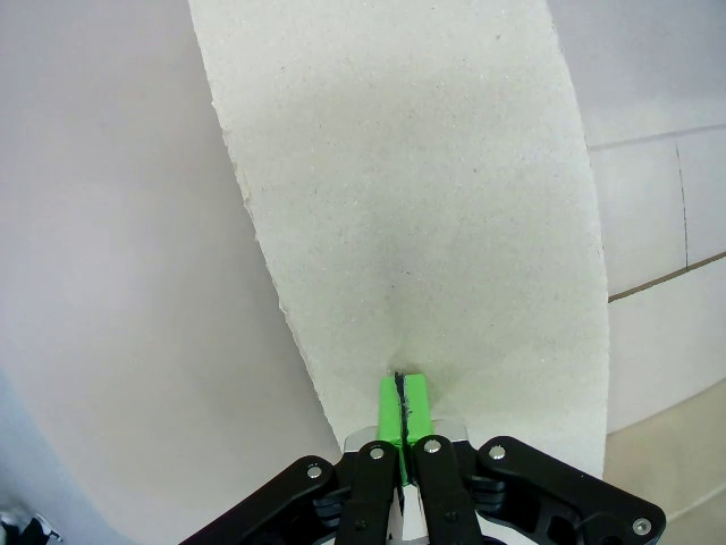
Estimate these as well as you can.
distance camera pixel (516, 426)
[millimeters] It's 149 millimeters away.
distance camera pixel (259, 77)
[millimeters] It's 116 millimeters away.
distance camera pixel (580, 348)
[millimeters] It's 136 millimeters away.
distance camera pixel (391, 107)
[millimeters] It's 116 millimeters away.
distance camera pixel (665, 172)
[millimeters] It's 225 millimeters away.
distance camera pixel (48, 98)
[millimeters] It's 182 millimeters away.
